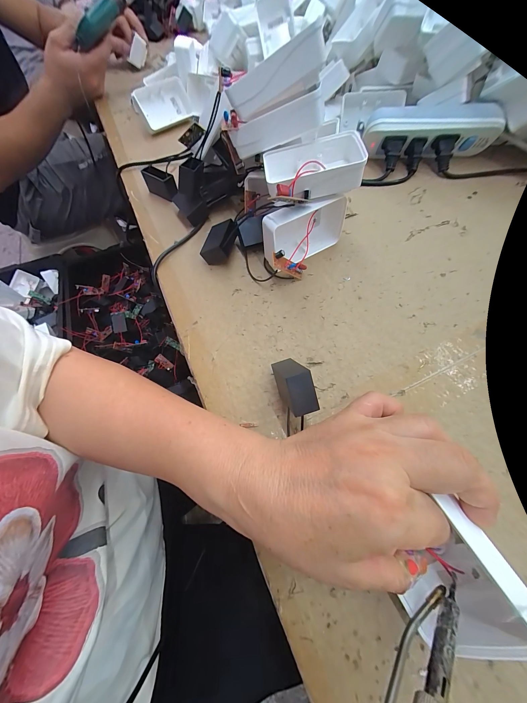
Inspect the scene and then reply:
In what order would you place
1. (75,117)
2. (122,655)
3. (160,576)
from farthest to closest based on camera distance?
(75,117)
(160,576)
(122,655)

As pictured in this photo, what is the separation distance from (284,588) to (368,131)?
1.636ft

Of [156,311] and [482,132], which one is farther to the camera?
[156,311]

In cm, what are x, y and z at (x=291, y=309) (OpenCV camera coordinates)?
(2.8, -4.2, 25.6)

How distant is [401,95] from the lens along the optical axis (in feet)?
1.199

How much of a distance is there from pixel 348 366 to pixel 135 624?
0.307 m

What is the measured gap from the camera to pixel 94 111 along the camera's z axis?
21.46 inches

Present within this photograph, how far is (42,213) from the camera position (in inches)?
29.64

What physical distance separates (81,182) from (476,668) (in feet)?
3.583

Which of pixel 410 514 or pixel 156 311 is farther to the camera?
pixel 156 311

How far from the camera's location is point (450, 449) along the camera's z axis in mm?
121

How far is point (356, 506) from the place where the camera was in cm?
10.9

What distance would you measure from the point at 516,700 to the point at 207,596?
0.340 m

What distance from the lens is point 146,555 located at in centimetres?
25.4

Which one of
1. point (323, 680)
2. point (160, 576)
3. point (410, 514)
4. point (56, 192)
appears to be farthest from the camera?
point (56, 192)

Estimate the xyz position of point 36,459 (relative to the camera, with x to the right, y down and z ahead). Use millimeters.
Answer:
(-145, 69, 162)

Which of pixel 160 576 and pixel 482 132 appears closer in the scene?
pixel 160 576

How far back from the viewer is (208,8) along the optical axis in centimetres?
77.7

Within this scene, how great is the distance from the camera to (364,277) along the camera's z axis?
273mm

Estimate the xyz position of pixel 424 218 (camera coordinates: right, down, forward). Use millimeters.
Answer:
(198, -163, 312)

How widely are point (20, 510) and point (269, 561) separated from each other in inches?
5.97

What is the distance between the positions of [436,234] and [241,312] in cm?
25.0

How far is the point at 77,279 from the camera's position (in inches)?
27.92
